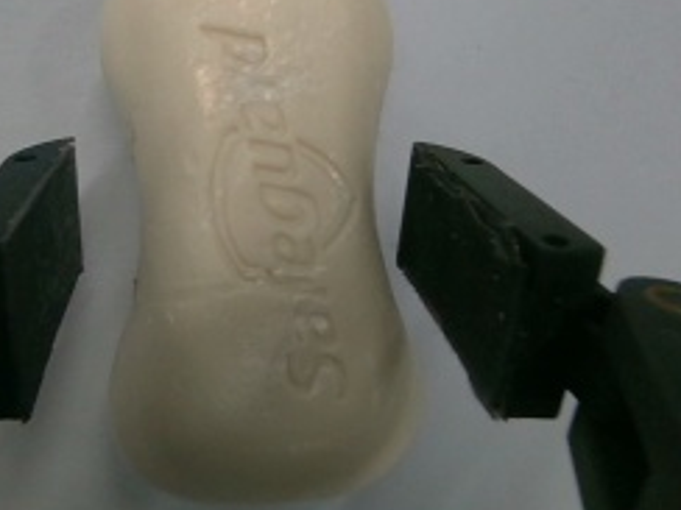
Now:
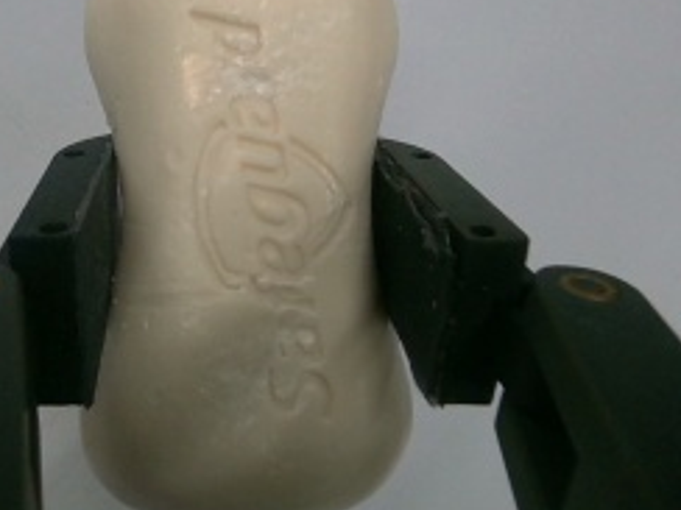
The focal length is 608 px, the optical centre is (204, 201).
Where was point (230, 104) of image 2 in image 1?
moved
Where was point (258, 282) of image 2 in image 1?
moved
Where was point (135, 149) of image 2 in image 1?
moved
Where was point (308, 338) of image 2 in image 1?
moved
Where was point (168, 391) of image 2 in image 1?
moved
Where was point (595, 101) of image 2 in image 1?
[434, 37]
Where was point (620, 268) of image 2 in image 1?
hidden
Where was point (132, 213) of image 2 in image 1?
moved
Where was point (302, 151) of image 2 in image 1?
moved
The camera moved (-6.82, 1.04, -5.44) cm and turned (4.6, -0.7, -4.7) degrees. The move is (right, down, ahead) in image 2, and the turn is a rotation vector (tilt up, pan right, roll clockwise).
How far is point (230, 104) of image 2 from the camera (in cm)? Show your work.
Match in image 1: it moved, so can't triangulate
Depth by eye ≈ 8.8 cm
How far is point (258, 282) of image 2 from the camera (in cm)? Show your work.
Match in image 1: it moved, so can't triangulate
Depth by eye ≈ 8.8 cm
